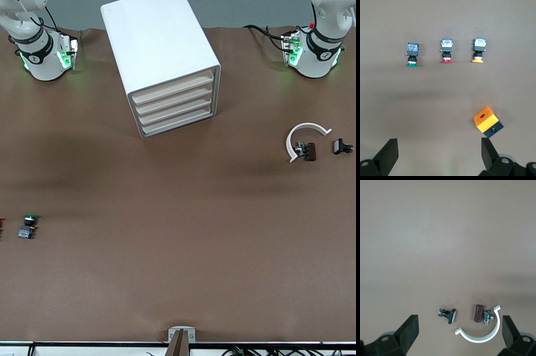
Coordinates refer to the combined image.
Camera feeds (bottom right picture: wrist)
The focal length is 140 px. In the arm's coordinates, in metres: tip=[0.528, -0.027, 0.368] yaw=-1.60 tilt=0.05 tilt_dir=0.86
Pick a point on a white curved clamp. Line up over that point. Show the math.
White curved clamp: pixel (484, 336)
Where the gripper would land: (470, 280)
Offset right in the image: about 0.050 m
Offset up in the image: about -0.222 m
Image right, in the arm's axes = (cos(yaw), sin(yaw)) = (cos(-1.60), sin(-1.60)) = (-0.029, -1.000)
Image up, in the arm's axes = (-sin(yaw), cos(yaw)) = (1.000, -0.029)
Move = offset right * image right + offset up * image up = 0.050 * (-0.029, -1.000) + (-0.222) * (1.000, -0.029) = (-0.223, -0.044) m
Goal = tip + move = (0.528, -0.027) + (-0.223, -0.044) = (0.305, -0.071) m
Length of the move = sqrt((-0.223)^2 + (-0.044)^2) = 0.227 m
Lined up to begin with (within 0.02 m)? 0.227 >= 0.02, so no
